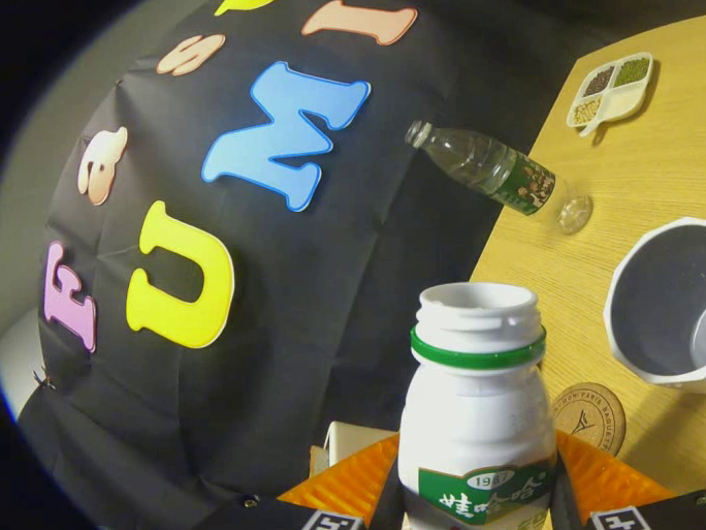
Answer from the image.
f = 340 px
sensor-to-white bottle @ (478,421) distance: 8.0 cm
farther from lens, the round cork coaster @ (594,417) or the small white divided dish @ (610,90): The small white divided dish
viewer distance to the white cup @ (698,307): 10.5 cm
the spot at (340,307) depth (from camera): 66.5 cm
